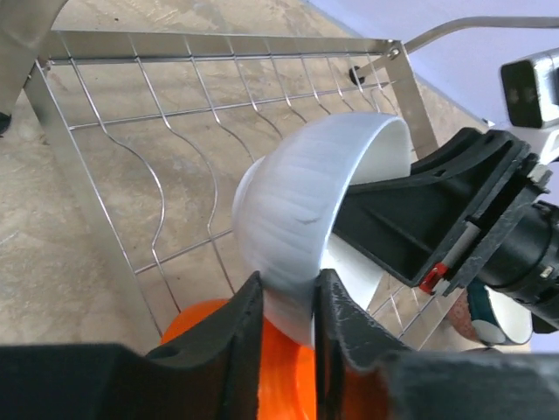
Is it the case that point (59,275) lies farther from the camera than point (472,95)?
no
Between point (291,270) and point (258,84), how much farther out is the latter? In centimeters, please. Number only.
22.5
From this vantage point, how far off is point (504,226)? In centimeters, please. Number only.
19.2
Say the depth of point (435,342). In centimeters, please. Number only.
47.5
